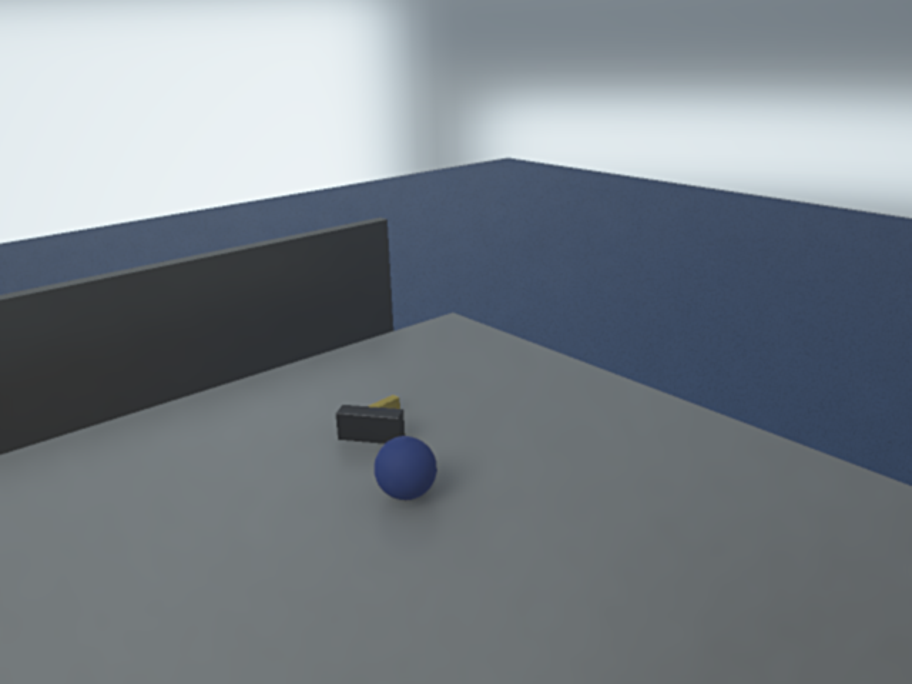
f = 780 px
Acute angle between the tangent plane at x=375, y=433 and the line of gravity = 0°
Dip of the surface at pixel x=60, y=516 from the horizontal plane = 0°
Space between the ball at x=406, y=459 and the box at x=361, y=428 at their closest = 6cm
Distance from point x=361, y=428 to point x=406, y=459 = 13cm
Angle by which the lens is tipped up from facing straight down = 68°
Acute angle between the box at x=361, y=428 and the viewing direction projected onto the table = 77°
